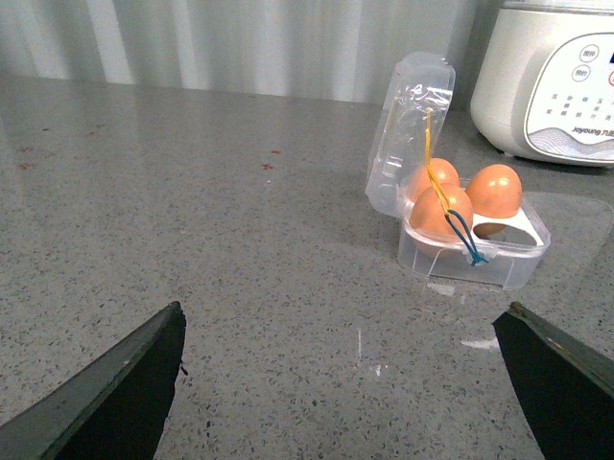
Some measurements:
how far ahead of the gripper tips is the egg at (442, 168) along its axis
about 20.3 cm

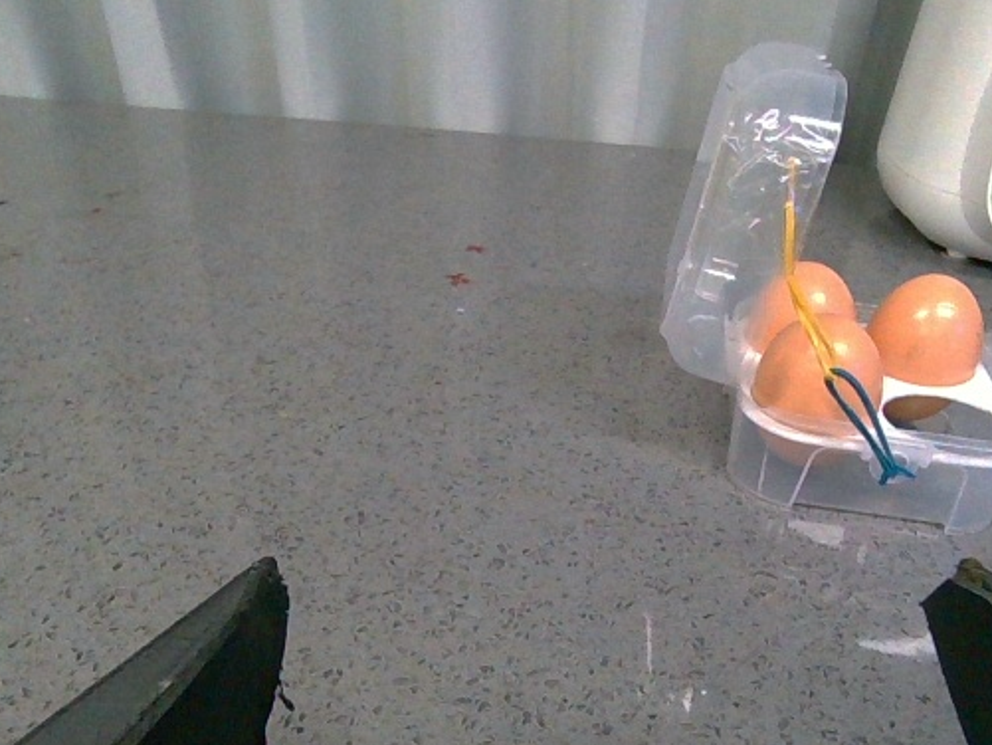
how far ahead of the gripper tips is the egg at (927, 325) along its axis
about 19.2 cm

